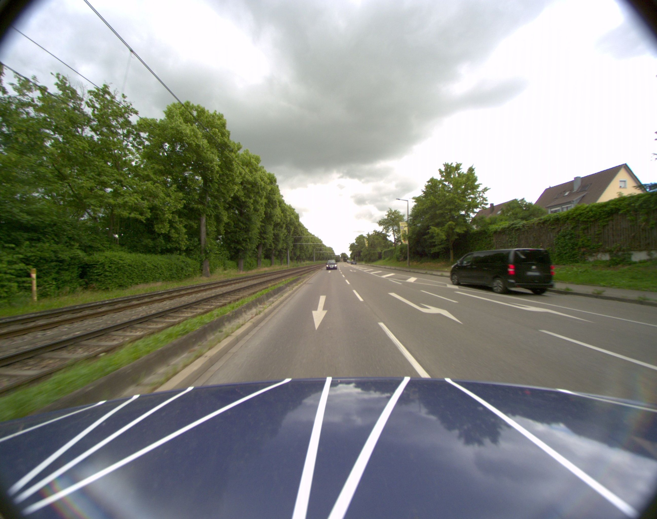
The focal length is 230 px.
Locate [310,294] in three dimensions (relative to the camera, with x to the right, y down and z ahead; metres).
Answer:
(-0.94, 1.60, 11.44)

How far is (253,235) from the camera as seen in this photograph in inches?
1124

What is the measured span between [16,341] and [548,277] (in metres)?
15.3

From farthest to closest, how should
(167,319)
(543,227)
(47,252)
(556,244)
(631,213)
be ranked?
(543,227) → (556,244) → (631,213) → (47,252) → (167,319)

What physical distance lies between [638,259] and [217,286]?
24.3m

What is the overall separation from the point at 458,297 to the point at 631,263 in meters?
10.2

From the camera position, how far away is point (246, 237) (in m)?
27.7

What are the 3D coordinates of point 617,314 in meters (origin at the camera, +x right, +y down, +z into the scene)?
(8.38, 1.53, 6.71)

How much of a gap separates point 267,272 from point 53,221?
22.5m

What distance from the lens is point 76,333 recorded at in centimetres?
631

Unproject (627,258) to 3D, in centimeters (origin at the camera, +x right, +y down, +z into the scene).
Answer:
(1518, -16, 1177)

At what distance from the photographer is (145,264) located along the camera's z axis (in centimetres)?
1474

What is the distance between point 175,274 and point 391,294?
1585 cm

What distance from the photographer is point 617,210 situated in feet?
39.2

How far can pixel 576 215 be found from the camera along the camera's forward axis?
1384 centimetres

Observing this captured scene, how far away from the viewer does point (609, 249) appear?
40.9 feet

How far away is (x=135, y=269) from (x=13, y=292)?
4.81 m

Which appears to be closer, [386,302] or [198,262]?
[386,302]

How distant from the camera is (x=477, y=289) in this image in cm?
1202

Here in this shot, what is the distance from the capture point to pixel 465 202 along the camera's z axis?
2397 cm

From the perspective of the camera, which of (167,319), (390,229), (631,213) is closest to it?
(167,319)

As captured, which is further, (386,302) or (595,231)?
(595,231)
